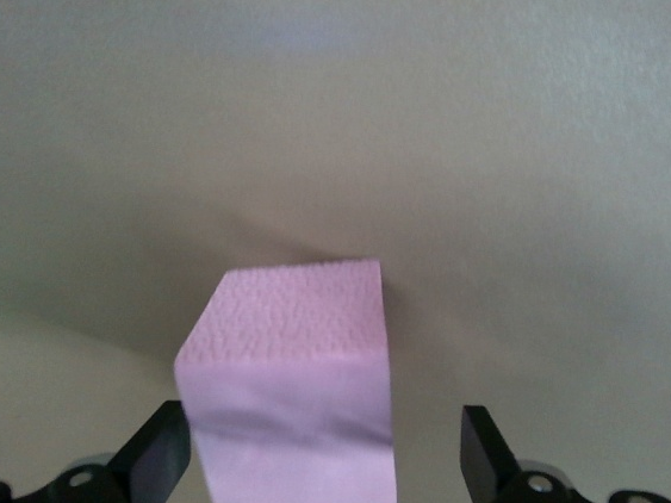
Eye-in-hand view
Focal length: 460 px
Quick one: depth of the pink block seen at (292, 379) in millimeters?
128
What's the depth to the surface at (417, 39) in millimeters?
143
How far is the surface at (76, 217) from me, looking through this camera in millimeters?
174
